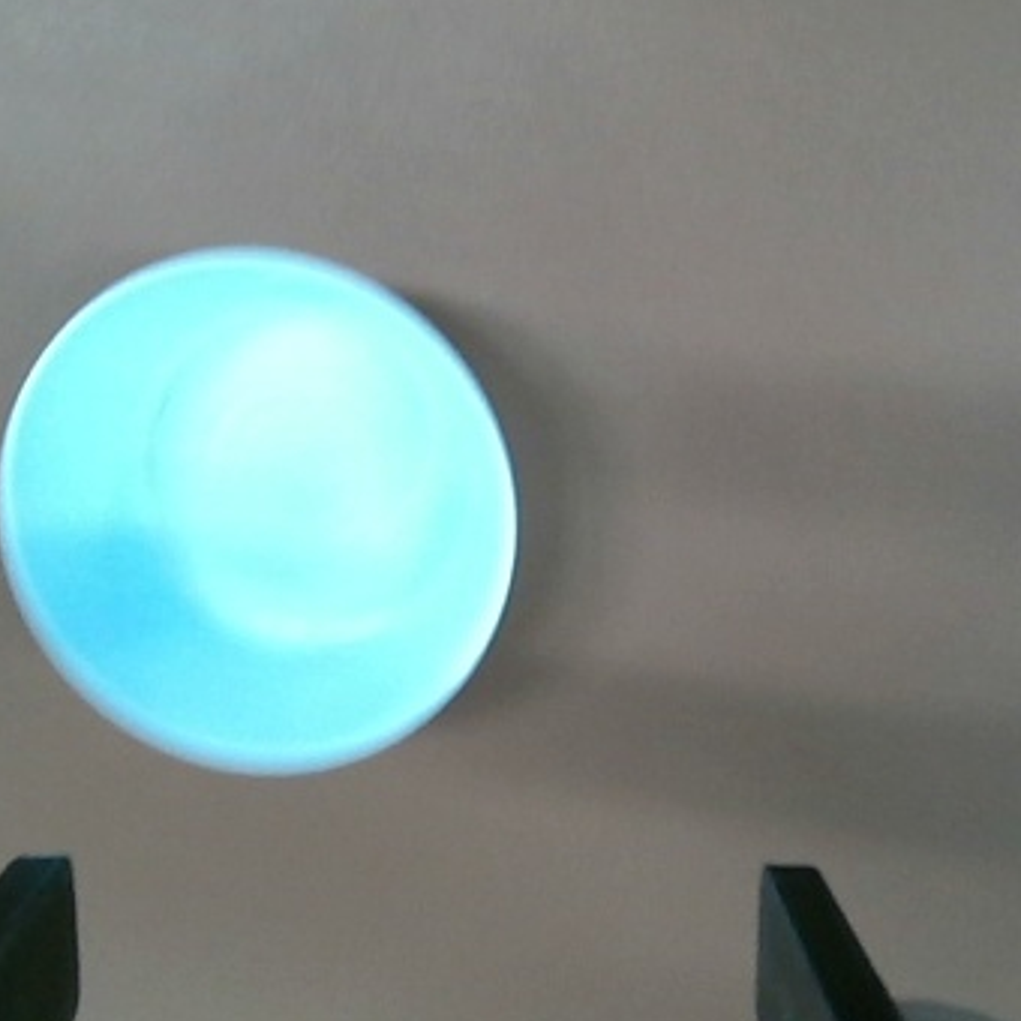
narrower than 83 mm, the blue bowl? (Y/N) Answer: N
